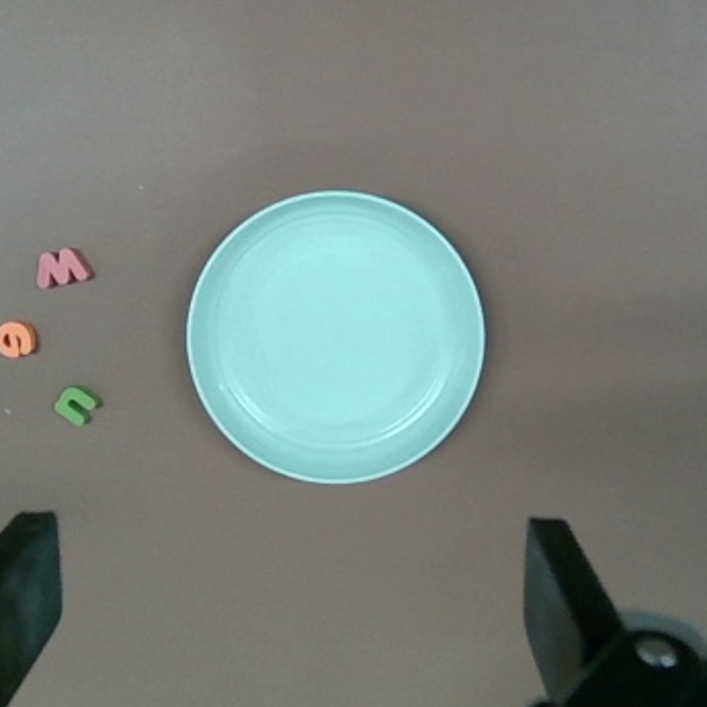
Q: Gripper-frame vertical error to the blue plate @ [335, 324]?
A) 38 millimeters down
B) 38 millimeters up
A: A
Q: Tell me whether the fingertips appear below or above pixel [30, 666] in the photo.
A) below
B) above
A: B
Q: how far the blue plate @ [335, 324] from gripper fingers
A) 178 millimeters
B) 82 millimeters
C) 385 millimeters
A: C
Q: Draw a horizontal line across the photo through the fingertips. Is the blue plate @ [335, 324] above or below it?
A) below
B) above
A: B
